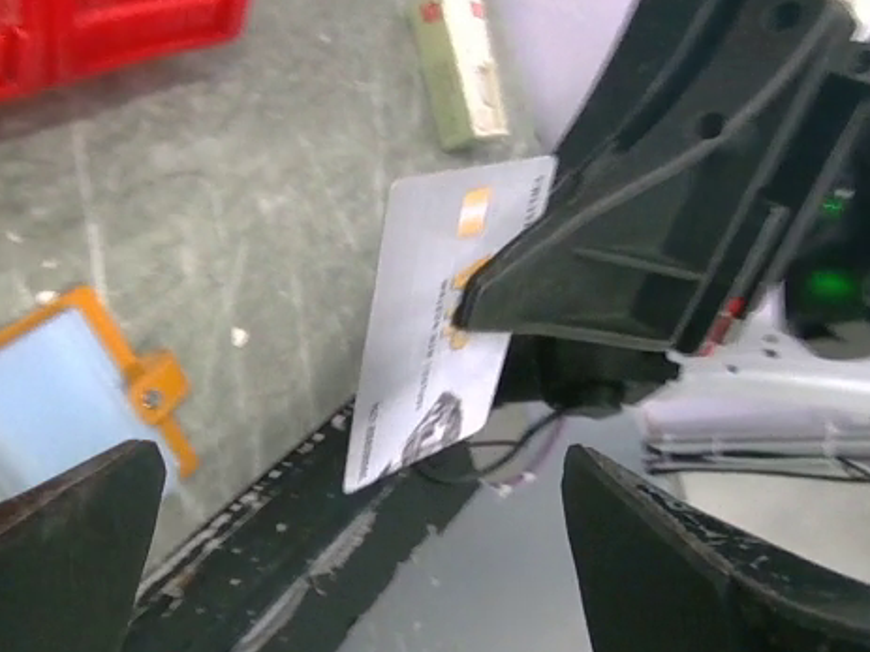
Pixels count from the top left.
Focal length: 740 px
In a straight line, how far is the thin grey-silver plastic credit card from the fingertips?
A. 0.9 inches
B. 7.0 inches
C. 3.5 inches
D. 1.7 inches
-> D
